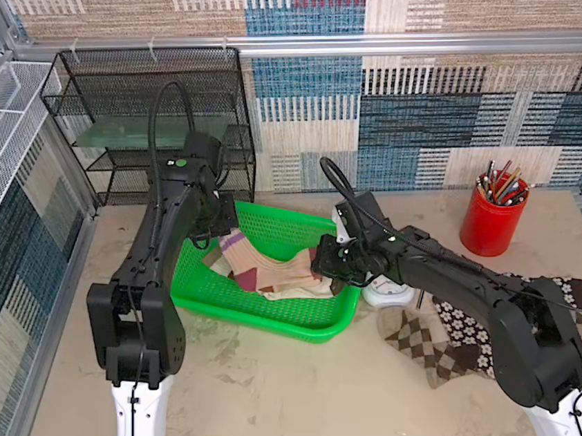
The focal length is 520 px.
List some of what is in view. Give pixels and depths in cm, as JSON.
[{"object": "red pencil cup", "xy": [491, 214], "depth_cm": 101.0}]
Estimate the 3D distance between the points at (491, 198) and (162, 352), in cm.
71.9
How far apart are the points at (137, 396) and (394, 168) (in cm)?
79.5
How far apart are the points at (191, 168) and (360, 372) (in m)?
0.471
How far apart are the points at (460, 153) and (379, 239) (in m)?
0.492
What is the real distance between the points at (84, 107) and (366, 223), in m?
0.635
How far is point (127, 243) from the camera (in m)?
1.154
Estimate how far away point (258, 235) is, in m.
1.115
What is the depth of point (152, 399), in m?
0.634
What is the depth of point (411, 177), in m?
1.246
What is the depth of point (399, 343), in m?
0.968
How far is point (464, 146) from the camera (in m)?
1.180
